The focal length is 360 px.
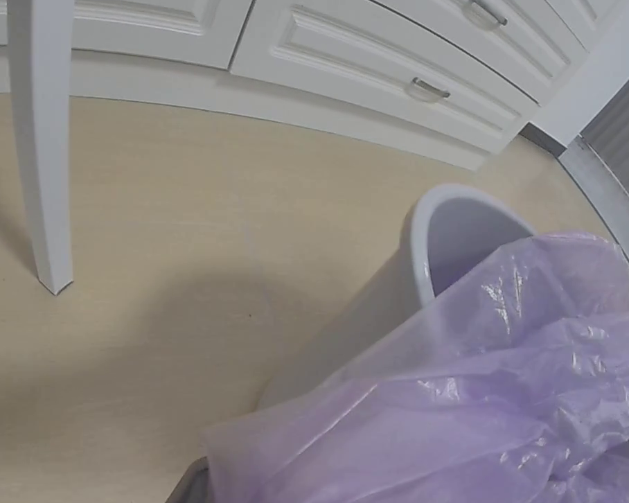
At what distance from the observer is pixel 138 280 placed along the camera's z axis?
0.333 meters

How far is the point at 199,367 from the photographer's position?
1.021 feet

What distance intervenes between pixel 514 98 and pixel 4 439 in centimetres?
107.8

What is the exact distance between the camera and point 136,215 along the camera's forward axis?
1.248ft

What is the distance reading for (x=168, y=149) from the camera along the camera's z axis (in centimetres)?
47.7

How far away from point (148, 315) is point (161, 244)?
0.092 m

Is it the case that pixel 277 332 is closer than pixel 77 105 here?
Yes

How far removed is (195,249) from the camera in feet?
1.290

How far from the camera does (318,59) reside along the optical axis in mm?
566

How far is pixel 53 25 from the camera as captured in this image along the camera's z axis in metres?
0.126

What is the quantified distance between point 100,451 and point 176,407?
76 millimetres

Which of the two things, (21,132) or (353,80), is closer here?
(21,132)

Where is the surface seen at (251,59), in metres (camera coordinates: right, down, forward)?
(-0.087, -0.302, 0.522)

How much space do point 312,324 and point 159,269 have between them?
0.600ft

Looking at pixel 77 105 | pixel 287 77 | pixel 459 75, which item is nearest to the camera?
pixel 77 105

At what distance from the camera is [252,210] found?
1.570 feet

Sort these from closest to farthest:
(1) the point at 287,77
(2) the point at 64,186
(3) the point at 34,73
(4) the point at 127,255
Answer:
(3) the point at 34,73 → (2) the point at 64,186 → (4) the point at 127,255 → (1) the point at 287,77

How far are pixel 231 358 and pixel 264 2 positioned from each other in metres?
0.475

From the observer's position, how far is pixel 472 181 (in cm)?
98.6

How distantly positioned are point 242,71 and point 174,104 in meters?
0.124

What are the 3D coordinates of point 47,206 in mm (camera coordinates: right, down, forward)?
(-181, -35, 202)

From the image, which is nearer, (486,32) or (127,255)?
(127,255)

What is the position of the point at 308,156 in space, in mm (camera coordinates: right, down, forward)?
(-7, -169, 636)
